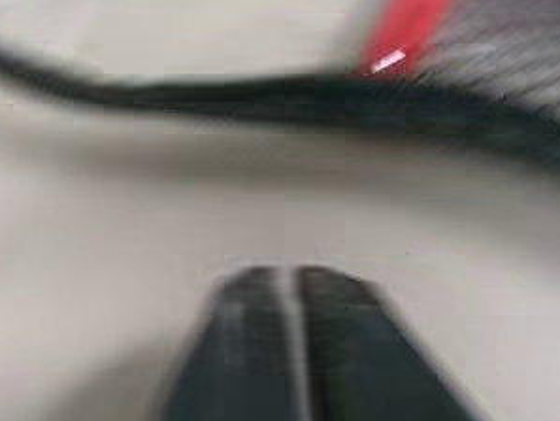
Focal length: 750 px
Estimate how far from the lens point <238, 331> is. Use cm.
8 centimeters
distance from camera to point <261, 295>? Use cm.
8 centimeters
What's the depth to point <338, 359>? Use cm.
8 centimeters
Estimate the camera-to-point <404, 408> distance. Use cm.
7 centimeters
